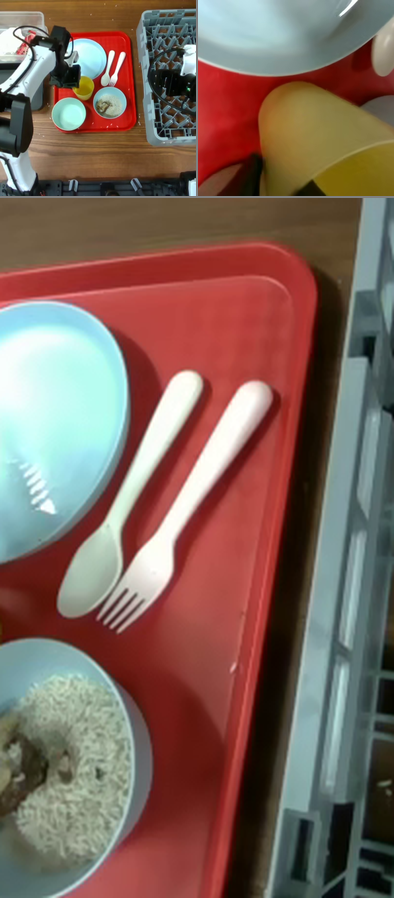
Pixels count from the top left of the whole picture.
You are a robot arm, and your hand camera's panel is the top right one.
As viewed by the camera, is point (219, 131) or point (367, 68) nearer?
point (219, 131)

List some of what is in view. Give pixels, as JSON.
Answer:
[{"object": "cup", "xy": [328, 130]}]

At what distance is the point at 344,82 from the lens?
0.157m

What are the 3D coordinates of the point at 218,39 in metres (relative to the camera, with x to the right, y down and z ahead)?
(-0.044, -0.034, 0.097)

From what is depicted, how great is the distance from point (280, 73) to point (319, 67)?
0.084ft

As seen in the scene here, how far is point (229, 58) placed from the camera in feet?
0.315

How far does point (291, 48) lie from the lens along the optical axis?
118 mm

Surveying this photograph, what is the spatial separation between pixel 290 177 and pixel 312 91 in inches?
2.50

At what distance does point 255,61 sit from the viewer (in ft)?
0.338

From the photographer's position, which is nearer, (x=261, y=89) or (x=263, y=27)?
(x=263, y=27)

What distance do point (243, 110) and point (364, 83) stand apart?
109mm

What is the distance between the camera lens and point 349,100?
0.170m

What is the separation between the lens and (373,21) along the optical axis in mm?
120

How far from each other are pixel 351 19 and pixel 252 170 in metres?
0.113

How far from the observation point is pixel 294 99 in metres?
0.112

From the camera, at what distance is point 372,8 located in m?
0.122

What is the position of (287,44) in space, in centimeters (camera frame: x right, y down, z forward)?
(-0.6, -3.5, 11.6)

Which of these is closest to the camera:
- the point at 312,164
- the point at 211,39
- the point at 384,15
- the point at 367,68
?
the point at 312,164
